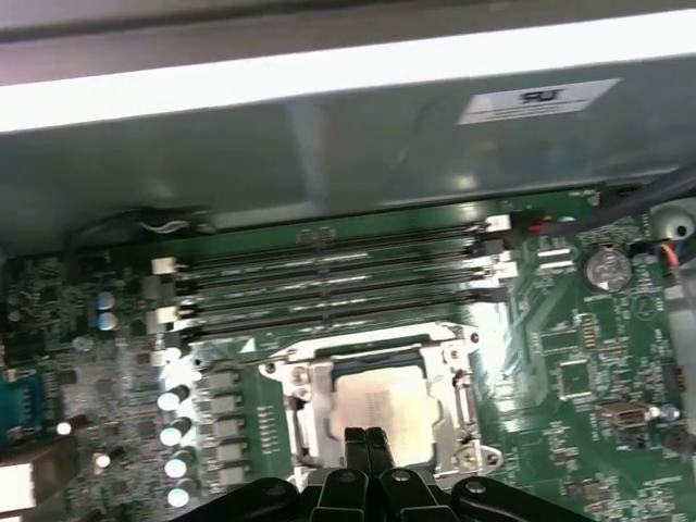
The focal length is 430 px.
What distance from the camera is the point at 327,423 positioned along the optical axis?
18.6 cm

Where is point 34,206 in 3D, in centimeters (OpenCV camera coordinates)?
(-9.7, -1.9, 13.2)

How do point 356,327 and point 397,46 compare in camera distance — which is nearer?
point 397,46

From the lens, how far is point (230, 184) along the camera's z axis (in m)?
0.14

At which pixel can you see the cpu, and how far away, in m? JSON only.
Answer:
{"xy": [382, 402], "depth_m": 0.187}

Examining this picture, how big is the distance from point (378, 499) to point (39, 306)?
0.17 m

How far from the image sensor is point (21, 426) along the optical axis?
18.2cm

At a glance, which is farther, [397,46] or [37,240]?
[37,240]

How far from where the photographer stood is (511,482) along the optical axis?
0.641ft

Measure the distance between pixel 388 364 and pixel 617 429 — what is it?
11.3 cm

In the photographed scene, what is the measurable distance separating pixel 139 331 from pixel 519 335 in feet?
0.57

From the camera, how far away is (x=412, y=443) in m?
0.19

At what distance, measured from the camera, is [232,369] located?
0.19 meters

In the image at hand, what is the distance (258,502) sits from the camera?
0.316 ft

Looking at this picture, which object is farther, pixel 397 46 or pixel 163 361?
pixel 163 361

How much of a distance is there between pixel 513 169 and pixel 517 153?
0.074 ft

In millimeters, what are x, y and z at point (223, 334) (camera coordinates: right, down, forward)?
(-56, 31, 192)

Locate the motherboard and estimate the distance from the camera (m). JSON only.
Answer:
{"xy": [566, 359], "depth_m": 0.200}

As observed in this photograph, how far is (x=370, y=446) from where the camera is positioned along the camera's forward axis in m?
0.14
